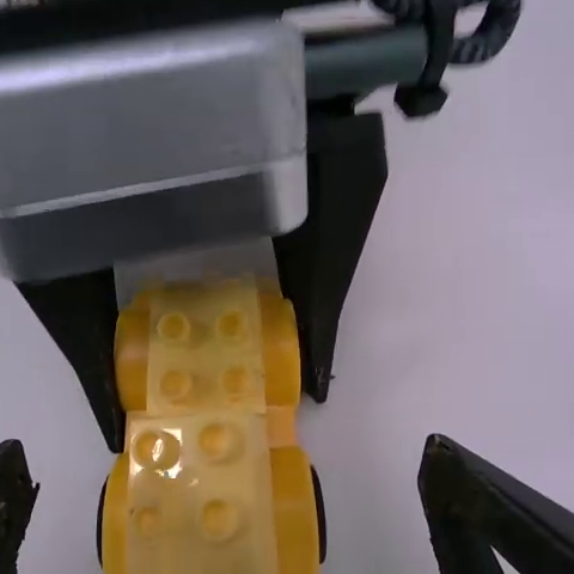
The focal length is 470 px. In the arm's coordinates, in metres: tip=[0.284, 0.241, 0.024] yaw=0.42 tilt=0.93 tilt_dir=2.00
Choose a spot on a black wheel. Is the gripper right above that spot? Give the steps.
Black wheel: at (315, 477)
Going straight down, the gripper lands at: (227, 475)
Error right in the picture ~ 0.025 m
Error up in the picture ~ 0.001 m
Picture right, in the arm's axes = (cos(yaw), sin(yaw)) = (cos(0.42), sin(0.42)) = (0.913, 0.408)
Picture up, in the arm's axes = (-sin(yaw), cos(yaw)) = (-0.408, 0.913)
Move = error right * picture right + error up * picture up = 0.025 * (0.913, 0.408) + 0.001 * (-0.408, 0.913) = (0.022, 0.011) m
New position = tip + move = (0.284, 0.241) + (0.022, 0.011) = (0.306, 0.252) m
Length of the move = sqrt(0.022**2 + 0.011**2) = 0.025 m
Lined up (within 0.02 m)? 0.025 >= 0.02, so no
